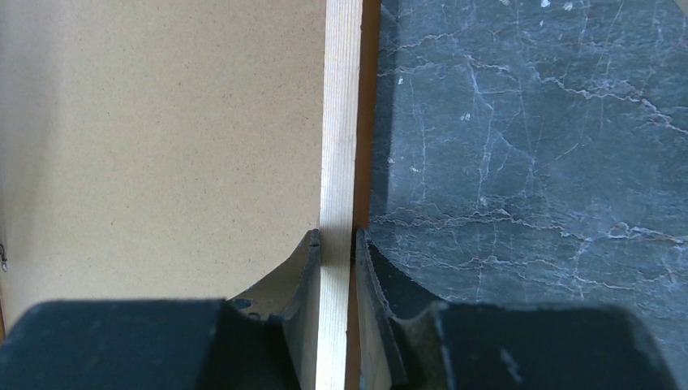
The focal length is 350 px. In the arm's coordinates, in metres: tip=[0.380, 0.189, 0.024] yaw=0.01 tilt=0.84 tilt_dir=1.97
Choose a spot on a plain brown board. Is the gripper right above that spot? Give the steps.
Plain brown board: pixel (161, 109)
Going straight down, the gripper lands at: (339, 236)
Error right in the image ≈ -0.106 m
Error up in the image ≈ 0.059 m
Image right, in the arm's axes = (cos(yaw), sin(yaw)) = (cos(0.01), sin(0.01)) = (1.000, 0.010)
Image up, in the arm's axes = (-sin(yaw), cos(yaw)) = (-0.010, 1.000)
Move = error right × image right + error up × image up = -0.106 × (1.000, 0.010) + 0.059 × (-0.010, 1.000) = (-0.107, 0.058) m
Target = tip + move = (0.380, 0.189) + (-0.107, 0.058) = (0.273, 0.247) m
Length of the move = √((-0.107)² + 0.058²) = 0.122 m
Lined up (within 0.02 m)? 0.122 ≥ 0.02, so no
